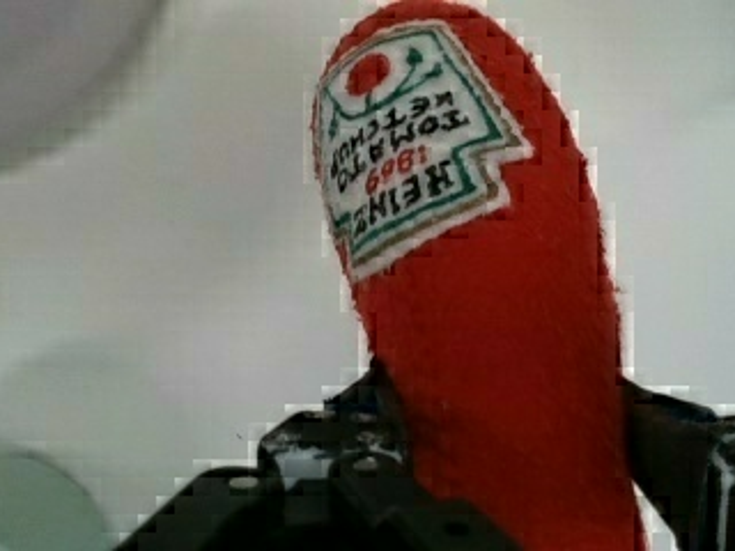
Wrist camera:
**Find the depth of the spot at 338,315. No need to be exact. Say it as you would aloud.**
thirty-two centimetres

**The spot at 157,154 from the spot at 72,65, distance? No need to be exact. Say it as you would aloud.**
six centimetres

**Tell me the distance from the viewpoint to the spot at 157,154. No need to be exact. Say it as you would aloud.**
thirty-two centimetres

**closer to camera: the spot at 285,492 or the spot at 72,65?**
the spot at 285,492

**Along the viewing direction, how far away is the spot at 690,200? No need to be exact. Say it as you would aloud.**
thirty-one centimetres

**Looking from the camera, how much further away is the spot at 205,389 than the spot at 600,499? No need to be exact. Say it as you would aloud.**
eighteen centimetres

**How far apart are the spot at 338,315 and the spot at 690,200 in real space, point to point? No need to be exact. Say it as you would aloud.**
sixteen centimetres

**how far away is the spot at 600,499 from the spot at 205,389
No need to be exact. Say it as you would aloud.**
twenty-one centimetres

